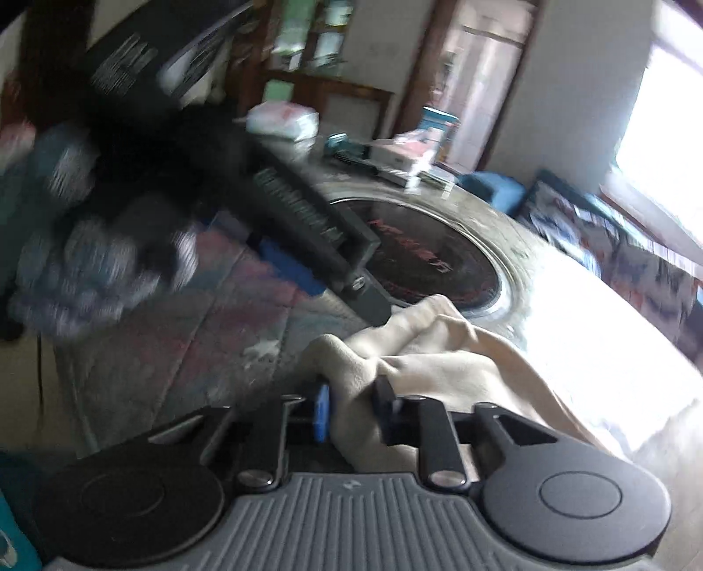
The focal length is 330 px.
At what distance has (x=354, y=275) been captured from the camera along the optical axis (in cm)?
13.8

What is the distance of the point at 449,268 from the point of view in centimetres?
34.3

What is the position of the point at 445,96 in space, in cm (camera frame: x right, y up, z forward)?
(124.5, 277.3, 356.6)

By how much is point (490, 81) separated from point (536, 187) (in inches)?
118.16

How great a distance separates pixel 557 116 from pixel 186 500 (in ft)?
7.533

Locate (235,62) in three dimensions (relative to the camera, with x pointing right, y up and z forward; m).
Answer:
(-1.619, 3.372, 3.394)

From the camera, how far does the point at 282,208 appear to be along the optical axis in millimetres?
115

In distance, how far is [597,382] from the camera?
25.2 centimetres

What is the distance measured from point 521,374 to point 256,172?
18.9 centimetres

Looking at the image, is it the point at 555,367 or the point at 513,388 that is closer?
the point at 513,388

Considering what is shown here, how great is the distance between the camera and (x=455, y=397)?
6.67 inches

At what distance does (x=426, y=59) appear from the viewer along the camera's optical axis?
193.7cm

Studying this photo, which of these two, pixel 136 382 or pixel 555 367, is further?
pixel 555 367

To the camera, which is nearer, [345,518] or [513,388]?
[345,518]

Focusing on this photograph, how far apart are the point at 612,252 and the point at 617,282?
174mm

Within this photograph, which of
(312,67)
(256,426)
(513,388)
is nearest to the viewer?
(256,426)

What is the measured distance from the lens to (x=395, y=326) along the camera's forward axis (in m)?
0.225

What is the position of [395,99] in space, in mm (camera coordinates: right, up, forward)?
(346, 1646, 2233)

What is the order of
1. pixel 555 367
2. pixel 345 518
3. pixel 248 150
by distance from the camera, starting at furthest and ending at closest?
1. pixel 555 367
2. pixel 248 150
3. pixel 345 518

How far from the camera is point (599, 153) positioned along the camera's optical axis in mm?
1392

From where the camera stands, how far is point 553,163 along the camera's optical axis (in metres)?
1.629

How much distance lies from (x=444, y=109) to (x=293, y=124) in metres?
4.087

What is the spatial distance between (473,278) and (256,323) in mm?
239
